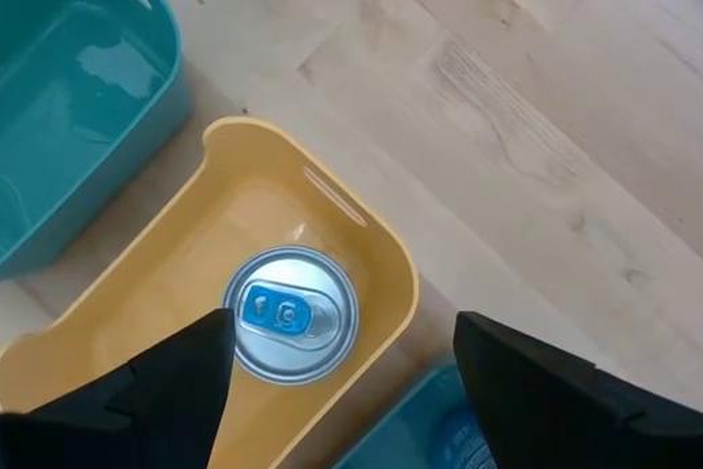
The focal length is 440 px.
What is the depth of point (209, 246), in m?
0.299
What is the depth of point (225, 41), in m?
0.306
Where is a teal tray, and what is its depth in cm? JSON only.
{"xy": [29, 101], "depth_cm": 30.2}
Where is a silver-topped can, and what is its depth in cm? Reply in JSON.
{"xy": [290, 293], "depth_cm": 16.4}
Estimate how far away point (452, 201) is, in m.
0.302
